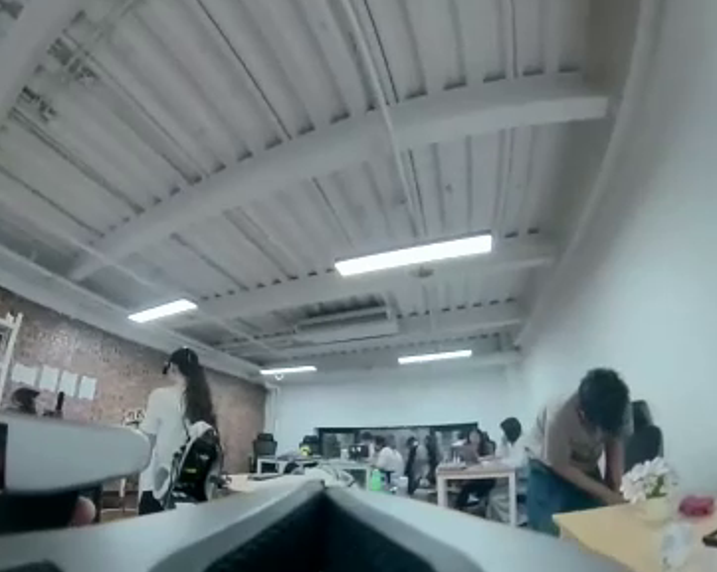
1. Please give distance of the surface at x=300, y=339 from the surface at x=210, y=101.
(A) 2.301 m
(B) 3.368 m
(B) 3.368 m
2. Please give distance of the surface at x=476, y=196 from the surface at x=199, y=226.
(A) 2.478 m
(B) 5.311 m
(A) 2.478 m
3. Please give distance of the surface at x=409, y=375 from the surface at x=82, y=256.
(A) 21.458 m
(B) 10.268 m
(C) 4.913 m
(C) 4.913 m
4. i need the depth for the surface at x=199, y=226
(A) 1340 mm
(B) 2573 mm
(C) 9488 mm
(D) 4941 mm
(B) 2573 mm
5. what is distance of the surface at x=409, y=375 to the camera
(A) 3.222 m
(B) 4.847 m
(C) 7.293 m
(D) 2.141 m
(B) 4.847 m
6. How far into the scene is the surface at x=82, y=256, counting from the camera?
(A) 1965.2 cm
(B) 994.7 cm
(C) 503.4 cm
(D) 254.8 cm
(D) 254.8 cm
